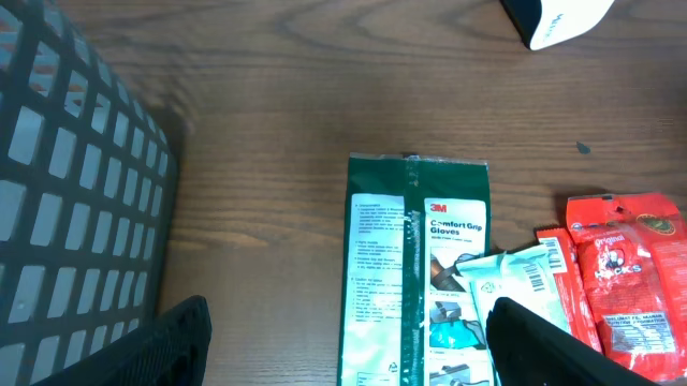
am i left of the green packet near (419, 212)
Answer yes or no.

yes

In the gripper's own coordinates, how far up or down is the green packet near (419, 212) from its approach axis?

down 9.0 cm

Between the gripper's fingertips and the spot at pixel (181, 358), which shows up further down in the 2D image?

the spot at pixel (181, 358)

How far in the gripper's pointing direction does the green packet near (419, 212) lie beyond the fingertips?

21.9 cm

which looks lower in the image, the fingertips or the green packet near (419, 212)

the fingertips

